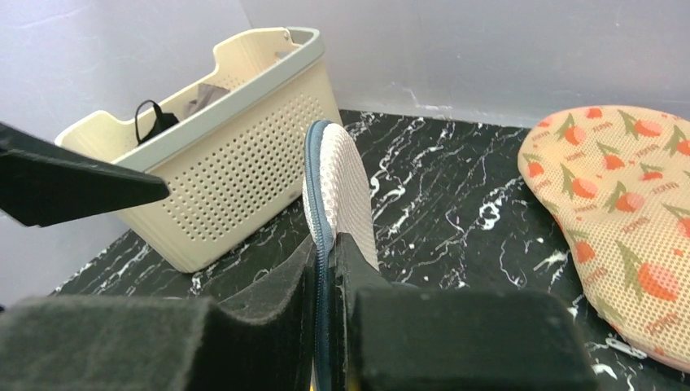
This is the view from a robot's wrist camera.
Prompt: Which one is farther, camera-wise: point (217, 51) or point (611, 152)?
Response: point (217, 51)

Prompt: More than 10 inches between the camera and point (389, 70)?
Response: yes

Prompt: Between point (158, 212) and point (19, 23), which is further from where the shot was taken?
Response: point (19, 23)

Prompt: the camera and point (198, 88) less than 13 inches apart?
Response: no

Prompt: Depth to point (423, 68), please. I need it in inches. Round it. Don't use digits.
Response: twenty-three inches

